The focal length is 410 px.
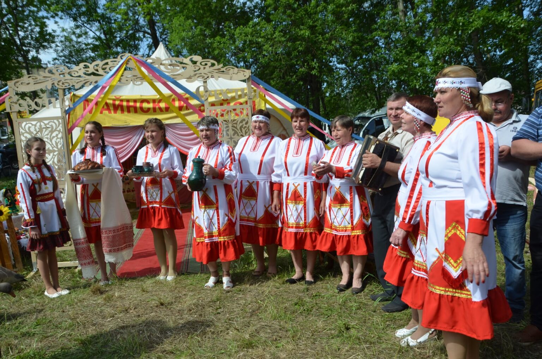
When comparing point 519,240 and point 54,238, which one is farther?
point 54,238

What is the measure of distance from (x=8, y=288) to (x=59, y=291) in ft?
7.25

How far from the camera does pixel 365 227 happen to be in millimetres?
3848

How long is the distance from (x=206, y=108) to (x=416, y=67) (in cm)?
870

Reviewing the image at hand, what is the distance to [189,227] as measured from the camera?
7359 millimetres

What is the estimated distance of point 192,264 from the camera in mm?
5207

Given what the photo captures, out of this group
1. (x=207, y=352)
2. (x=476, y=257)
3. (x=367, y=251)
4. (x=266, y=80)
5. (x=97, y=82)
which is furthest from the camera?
(x=266, y=80)

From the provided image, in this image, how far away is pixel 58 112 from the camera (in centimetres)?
919

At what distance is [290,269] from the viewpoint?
466cm

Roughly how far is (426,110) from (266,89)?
361cm

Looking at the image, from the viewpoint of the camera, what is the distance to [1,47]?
1497cm

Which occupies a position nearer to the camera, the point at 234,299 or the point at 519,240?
the point at 519,240

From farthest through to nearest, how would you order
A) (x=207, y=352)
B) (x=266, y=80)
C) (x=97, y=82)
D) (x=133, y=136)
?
(x=266, y=80) → (x=133, y=136) → (x=97, y=82) → (x=207, y=352)

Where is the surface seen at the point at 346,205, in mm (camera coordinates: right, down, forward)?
(707, 247, 3834)

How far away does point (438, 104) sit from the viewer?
2102 millimetres

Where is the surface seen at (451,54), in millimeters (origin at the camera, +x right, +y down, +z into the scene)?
(5218, -3594, 11836)

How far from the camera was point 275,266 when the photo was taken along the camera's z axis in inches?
182

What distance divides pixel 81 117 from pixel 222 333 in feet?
11.4

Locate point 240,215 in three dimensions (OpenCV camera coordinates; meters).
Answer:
(-0.34, 0.40, 4.51)

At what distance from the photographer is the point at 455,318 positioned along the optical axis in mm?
1942

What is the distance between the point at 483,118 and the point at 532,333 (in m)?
1.71

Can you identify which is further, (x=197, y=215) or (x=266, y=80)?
(x=266, y=80)

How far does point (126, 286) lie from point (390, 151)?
3122 millimetres
